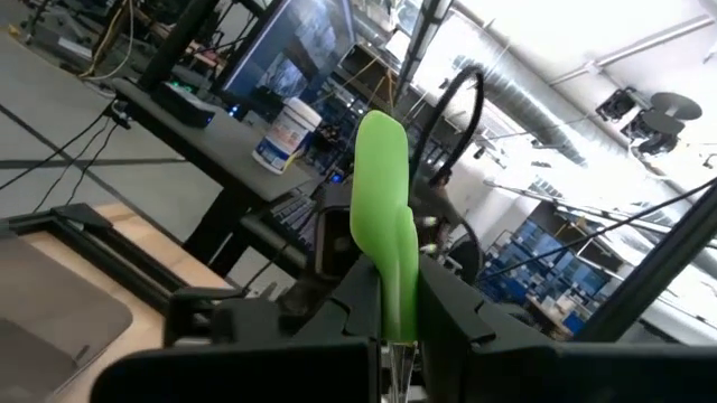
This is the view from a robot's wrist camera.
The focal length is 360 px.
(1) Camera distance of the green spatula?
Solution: Depth: 0.09 m.
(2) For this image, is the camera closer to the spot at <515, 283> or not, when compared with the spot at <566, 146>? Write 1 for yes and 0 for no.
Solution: 0
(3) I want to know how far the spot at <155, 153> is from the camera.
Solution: Estimated at 3.26 m.
